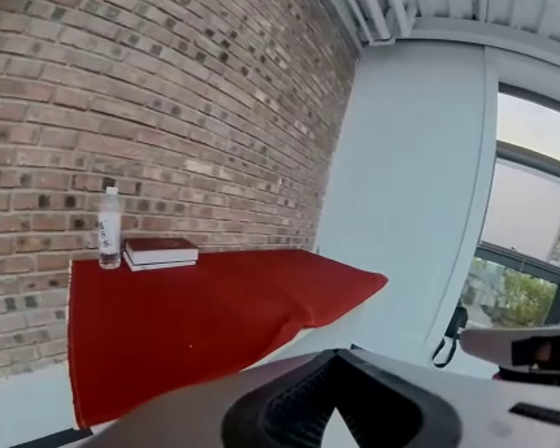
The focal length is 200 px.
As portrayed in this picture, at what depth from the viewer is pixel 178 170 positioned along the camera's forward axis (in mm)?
740

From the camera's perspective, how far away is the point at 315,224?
1521 millimetres

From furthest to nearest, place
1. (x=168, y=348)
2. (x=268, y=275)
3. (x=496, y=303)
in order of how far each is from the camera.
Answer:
(x=496, y=303) > (x=268, y=275) > (x=168, y=348)

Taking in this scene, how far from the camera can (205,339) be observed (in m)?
0.31

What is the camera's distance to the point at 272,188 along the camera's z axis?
111.7cm

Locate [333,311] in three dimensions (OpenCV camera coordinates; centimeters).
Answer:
(13.8, 23.7, 48.3)

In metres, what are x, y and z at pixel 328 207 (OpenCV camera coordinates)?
(0.370, -0.138, 1.510)

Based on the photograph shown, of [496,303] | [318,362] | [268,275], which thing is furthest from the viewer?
[496,303]

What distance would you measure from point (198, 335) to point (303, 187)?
3.723 ft

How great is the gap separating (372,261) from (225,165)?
1.08 metres

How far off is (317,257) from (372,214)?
513 millimetres

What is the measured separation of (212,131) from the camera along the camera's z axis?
79.8 centimetres

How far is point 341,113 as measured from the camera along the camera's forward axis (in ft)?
4.73

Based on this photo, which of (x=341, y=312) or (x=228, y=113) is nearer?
(x=341, y=312)

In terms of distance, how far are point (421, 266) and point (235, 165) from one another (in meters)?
1.22

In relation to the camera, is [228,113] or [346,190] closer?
[228,113]

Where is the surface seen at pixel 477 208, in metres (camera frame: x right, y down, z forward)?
(1.165, -0.148, 0.819)

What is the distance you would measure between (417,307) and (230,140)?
56.27 inches

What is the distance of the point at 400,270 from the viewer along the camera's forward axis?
1.10 m

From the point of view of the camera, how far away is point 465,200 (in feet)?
2.87

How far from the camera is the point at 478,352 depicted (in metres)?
0.09

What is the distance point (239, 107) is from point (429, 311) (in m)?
1.56
